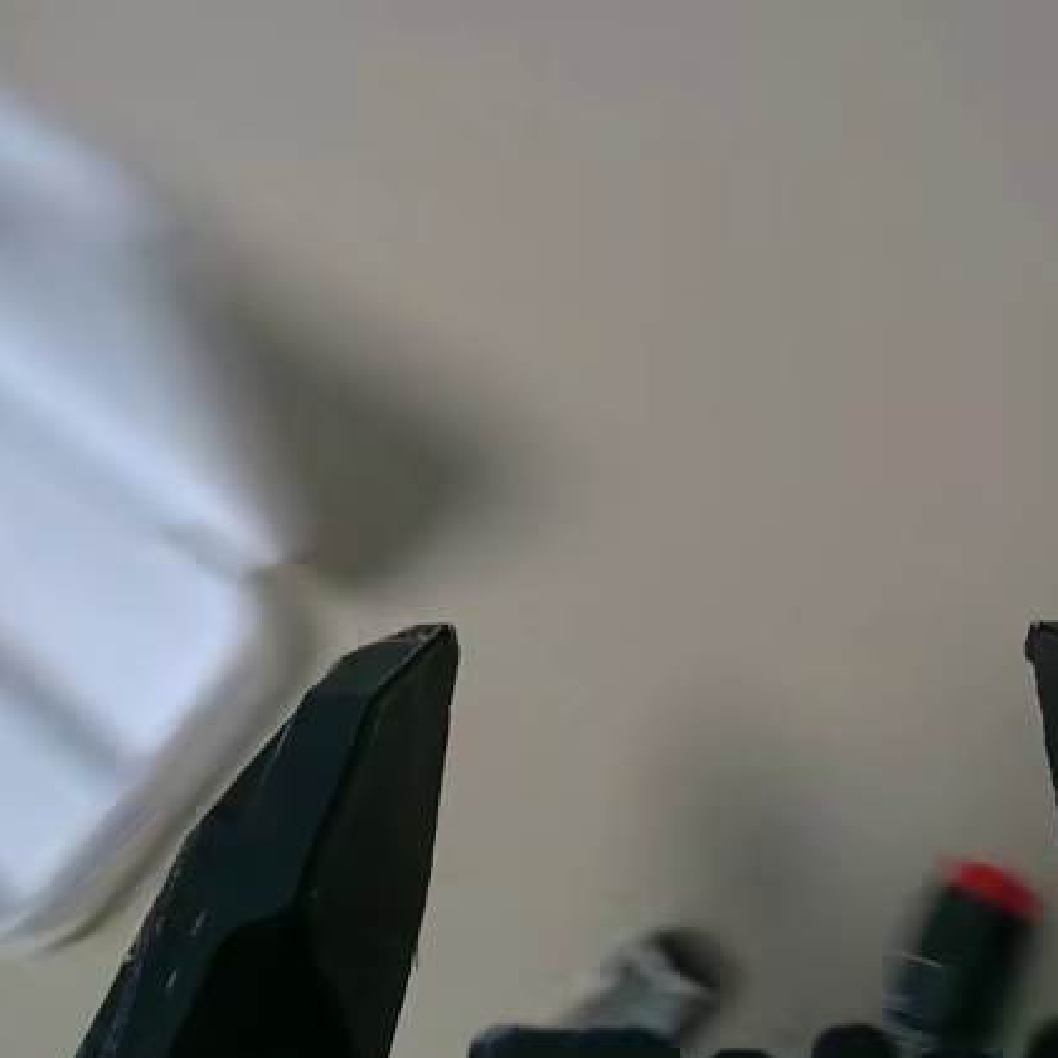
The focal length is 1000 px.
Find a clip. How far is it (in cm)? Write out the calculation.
Pixel: (643, 986)
Edge pixels: (610, 961), (692, 1039)
Apparent span = sqrt((692 - 610)**2 + (1039 - 961)**2) = 113 px
Actual span ~ 2.0 cm
Distance = focal length * actual span / apparent span = 1000 * 2.0 / 113 = 17.7 cm
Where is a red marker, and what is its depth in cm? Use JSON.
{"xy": [958, 935], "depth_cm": 17.1}
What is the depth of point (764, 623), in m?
0.204
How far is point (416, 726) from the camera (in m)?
0.105
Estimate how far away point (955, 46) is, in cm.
24.7
